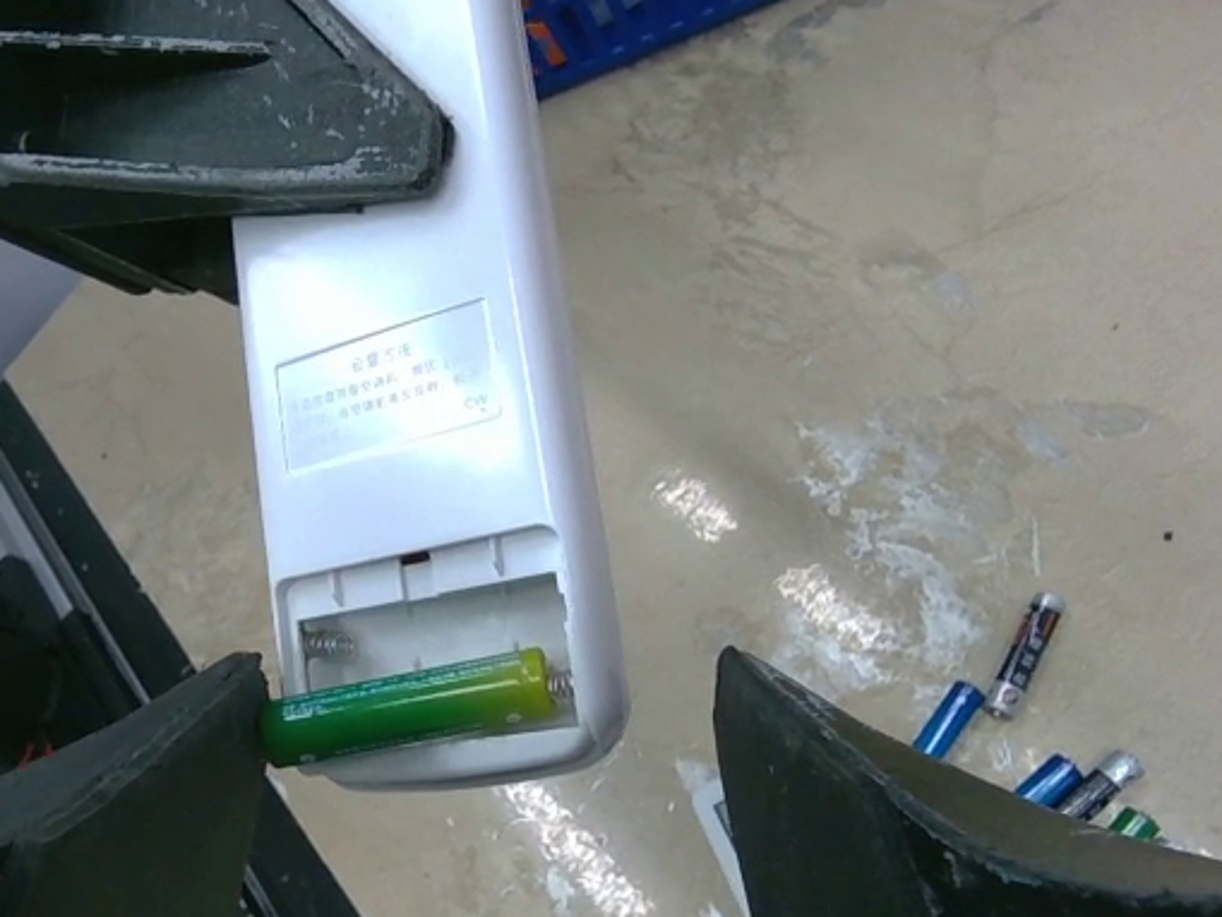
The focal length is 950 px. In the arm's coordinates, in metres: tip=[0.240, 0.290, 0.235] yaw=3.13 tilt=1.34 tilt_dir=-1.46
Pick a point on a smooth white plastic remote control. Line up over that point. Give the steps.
Smooth white plastic remote control: at (421, 402)
Spot straight below the gripper: (490, 673)
Gap right in the image ≈ 0.004 m
Gap up in the image ≈ 0.033 m
Image right, in the arm's axes = (cos(yaw), sin(yaw)) = (cos(3.13), sin(3.13)) = (-1.000, 0.012)
Image up, in the arm's axes = (-sin(yaw), cos(yaw)) = (-0.012, -1.000)
Move = gap right × image right + gap up × image up = 0.004 × (-1.000, 0.012) + 0.033 × (-0.012, -1.000) = (-0.004, -0.033) m
Target = tip + move = (0.240, 0.290) + (-0.004, -0.033) = (0.236, 0.257) m
Distance to move = √((-0.004)² + (-0.033)²) = 0.033 m
Lined up to begin with (within 0.02 m)? 0.033 ≥ 0.02, so no
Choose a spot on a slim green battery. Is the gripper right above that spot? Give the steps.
Slim green battery: at (409, 702)
Spot straight below the gripper: (490, 673)
Gap right in the image ≈ -0.004 m
Gap up in the image ≈ -0.009 m
Image right, in the arm's axes = (cos(yaw), sin(yaw)) = (cos(3.13), sin(3.13)) = (-1.000, 0.012)
Image up, in the arm's axes = (-sin(yaw), cos(yaw)) = (-0.012, -1.000)
Move = gap right × image right + gap up × image up = -0.004 × (-1.000, 0.012) + (-0.009) × (-0.012, -1.000) = (0.004, 0.009) m
Target = tip + move = (0.240, 0.290) + (0.004, 0.009) = (0.244, 0.299) m
Distance to move = √(0.004² + 0.009²) = 0.010 m
Lined up (within 0.02 m)? 0.010 < 0.02, so yes
